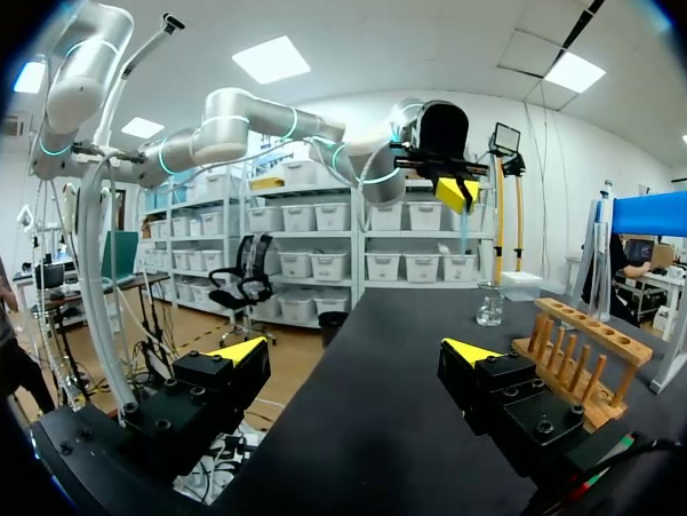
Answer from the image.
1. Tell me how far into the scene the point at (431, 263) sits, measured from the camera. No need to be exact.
181 centimetres
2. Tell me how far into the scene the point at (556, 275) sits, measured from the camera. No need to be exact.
192 centimetres
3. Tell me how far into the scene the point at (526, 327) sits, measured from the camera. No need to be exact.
37 centimetres
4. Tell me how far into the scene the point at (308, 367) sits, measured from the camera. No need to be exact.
162 centimetres
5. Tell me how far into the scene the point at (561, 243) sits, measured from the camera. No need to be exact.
189 centimetres
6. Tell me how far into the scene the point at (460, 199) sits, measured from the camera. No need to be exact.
22 centimetres
